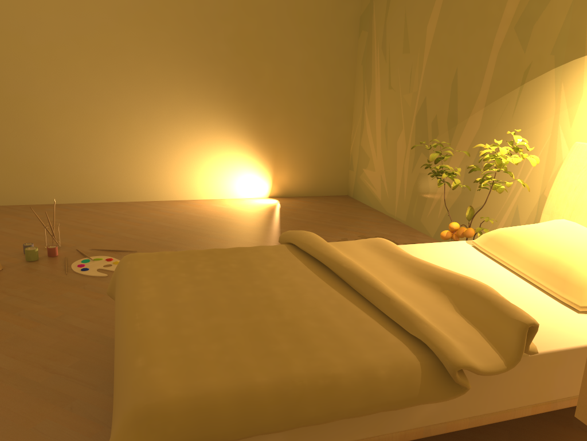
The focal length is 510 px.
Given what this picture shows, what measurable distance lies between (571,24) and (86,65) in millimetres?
3660

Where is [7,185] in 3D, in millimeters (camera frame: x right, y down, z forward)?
(-2475, -300, 4402)

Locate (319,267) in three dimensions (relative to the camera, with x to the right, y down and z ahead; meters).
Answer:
(0.10, 0.19, 2.02)

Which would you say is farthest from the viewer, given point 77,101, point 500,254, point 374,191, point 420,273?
point 374,191

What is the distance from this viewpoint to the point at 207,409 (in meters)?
1.14

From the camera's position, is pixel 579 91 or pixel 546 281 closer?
pixel 546 281

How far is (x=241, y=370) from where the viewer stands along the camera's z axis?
1.26 m

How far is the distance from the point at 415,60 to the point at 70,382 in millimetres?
3458

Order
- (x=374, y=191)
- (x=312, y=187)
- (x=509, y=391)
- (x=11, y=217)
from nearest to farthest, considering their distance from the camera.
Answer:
(x=509, y=391), (x=11, y=217), (x=374, y=191), (x=312, y=187)

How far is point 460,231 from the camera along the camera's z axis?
2867 mm

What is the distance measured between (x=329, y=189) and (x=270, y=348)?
4.11 metres

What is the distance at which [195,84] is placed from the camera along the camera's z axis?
4691mm

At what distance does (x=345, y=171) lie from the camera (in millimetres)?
5409

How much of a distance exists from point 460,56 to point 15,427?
3391 mm

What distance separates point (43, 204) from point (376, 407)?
4.11 metres

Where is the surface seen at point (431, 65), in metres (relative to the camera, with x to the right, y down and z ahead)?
(1.07, -1.19, 3.93)

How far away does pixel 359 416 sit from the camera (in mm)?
1242

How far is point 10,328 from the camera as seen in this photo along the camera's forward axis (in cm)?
230

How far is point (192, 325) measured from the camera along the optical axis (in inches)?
58.5

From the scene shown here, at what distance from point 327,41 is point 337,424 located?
4.32 m

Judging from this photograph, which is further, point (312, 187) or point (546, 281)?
point (312, 187)

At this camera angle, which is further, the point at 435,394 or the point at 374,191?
the point at 374,191

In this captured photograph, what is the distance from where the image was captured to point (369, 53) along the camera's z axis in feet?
16.0
